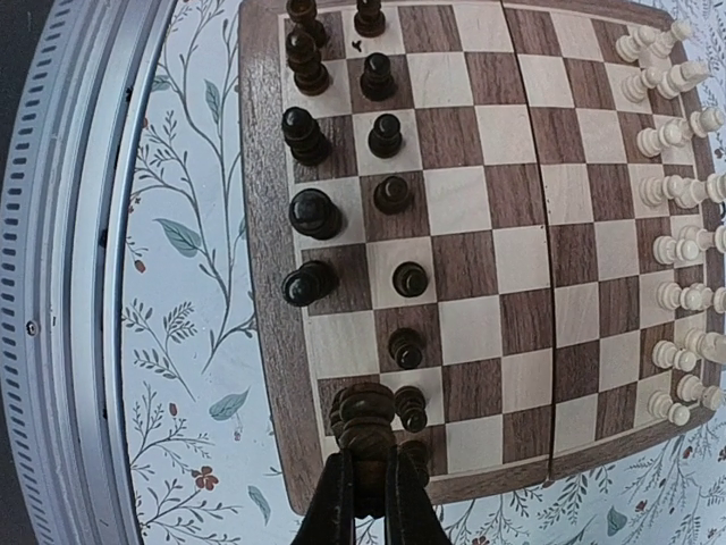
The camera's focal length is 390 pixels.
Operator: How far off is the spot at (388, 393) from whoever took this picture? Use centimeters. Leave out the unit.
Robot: 10.9
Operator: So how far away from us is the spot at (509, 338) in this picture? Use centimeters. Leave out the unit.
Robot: 17.6
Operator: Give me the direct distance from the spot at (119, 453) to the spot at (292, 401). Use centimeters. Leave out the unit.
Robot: 14.6
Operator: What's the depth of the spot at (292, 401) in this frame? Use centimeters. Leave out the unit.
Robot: 17.8
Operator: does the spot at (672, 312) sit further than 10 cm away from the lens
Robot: Yep.
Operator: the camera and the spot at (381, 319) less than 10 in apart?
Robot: Yep.
